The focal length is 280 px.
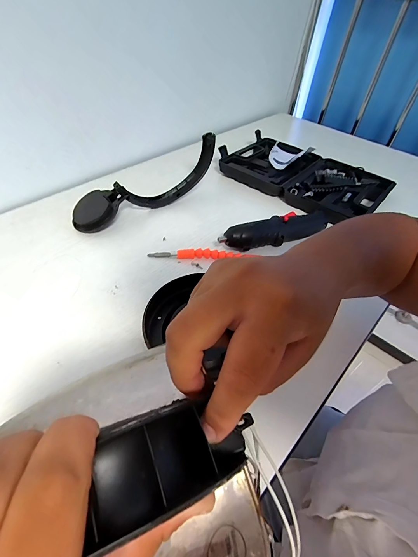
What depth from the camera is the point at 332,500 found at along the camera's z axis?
249 millimetres

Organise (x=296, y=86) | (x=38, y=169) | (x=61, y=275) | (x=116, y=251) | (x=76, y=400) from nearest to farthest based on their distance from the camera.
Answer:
(x=76, y=400) → (x=61, y=275) → (x=116, y=251) → (x=38, y=169) → (x=296, y=86)

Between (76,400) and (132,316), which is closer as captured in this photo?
(76,400)

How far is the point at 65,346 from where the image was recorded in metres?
0.35

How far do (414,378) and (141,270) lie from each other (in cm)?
36.3

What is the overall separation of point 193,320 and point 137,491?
6.8 centimetres

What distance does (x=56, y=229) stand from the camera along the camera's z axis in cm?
50.5

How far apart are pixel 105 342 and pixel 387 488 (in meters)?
0.32

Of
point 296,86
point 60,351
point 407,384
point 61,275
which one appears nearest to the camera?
point 407,384

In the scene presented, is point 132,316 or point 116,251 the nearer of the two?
point 132,316

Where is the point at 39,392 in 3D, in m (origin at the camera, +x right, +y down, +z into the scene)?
(-0.188, 0.125, 0.312)

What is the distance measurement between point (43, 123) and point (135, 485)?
0.64m

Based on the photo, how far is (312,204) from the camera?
0.56 m

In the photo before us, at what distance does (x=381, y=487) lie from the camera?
0.747 ft

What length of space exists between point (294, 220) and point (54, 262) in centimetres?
40.9

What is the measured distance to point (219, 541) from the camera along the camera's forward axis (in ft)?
0.46

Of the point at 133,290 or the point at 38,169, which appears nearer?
the point at 133,290

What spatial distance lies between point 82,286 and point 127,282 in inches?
2.57

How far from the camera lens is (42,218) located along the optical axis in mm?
532

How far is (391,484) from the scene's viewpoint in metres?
0.22

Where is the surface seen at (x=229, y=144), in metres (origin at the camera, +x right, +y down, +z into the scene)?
(0.066, -0.428, 0.905)

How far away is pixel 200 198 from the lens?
620 mm

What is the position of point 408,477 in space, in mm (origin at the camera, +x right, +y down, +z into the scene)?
(155, 155, 220)
